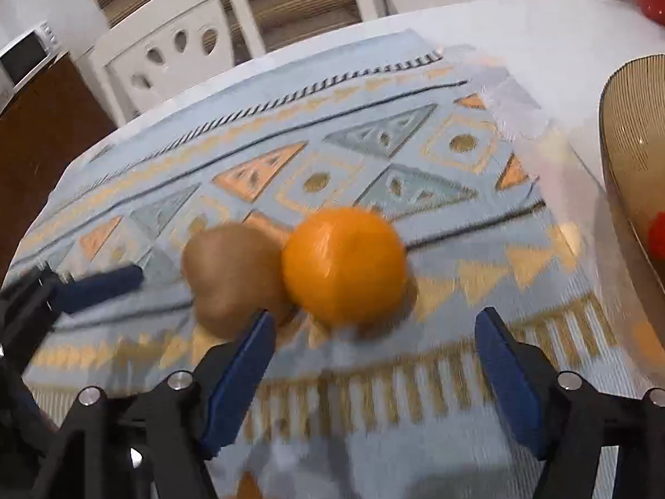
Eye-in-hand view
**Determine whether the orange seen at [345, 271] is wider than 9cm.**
no

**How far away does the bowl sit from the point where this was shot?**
approximately 16.6cm

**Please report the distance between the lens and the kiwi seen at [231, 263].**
approximately 14.8cm

